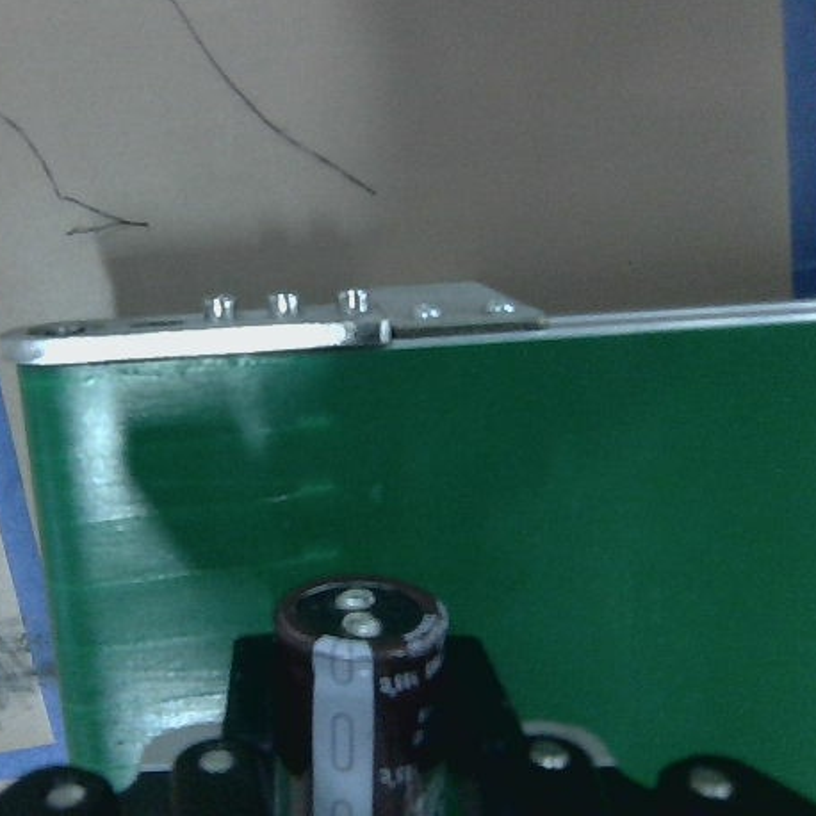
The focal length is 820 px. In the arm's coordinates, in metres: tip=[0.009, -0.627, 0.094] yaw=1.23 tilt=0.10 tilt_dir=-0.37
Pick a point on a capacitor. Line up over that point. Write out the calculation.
Capacitor: pixel (360, 656)
Spot straight below the gripper: (355, 687)
Offset right in the image ~ -0.001 m
Offset up in the image ~ 0.021 m
Image right, in the arm's axes = (cos(yaw), sin(yaw)) = (cos(1.23), sin(1.23)) = (0.334, 0.942)
Image up, in the arm's axes = (-sin(yaw), cos(yaw)) = (-0.942, 0.334)
Move = offset right * image right + offset up * image up = -0.001 * (0.334, 0.942) + 0.021 * (-0.942, 0.334) = (-0.020, 0.006) m
New position = tip + move = (0.009, -0.627) + (-0.020, 0.006) = (-0.011, -0.621) m
Distance to move = sqrt((-0.020)**2 + 0.006**2) = 0.021 m
Lined up before the move (within 0.02 m)? 0.021 >= 0.02, so no
